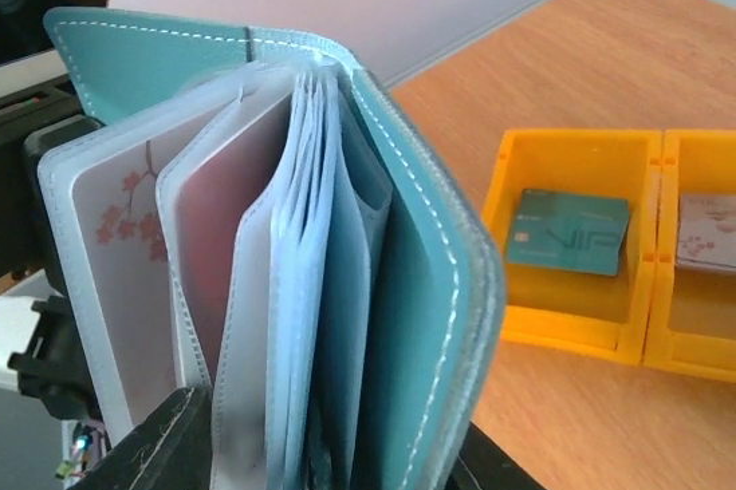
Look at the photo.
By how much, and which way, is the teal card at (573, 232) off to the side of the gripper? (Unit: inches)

Approximately 8.9 in right.

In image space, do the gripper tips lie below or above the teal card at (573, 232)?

The gripper tips appear below the teal card at (573, 232) in the image.

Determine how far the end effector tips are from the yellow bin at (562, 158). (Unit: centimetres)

My estimate: 43.3 cm.

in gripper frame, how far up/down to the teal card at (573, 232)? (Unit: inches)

The gripper should go 5.0 in down.

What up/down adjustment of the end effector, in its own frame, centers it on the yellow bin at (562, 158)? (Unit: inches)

It's 2.8 in down in the gripper's frame.

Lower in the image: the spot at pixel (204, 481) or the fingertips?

The spot at pixel (204, 481) is lower in the image.

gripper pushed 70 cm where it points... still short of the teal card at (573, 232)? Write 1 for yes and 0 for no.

0

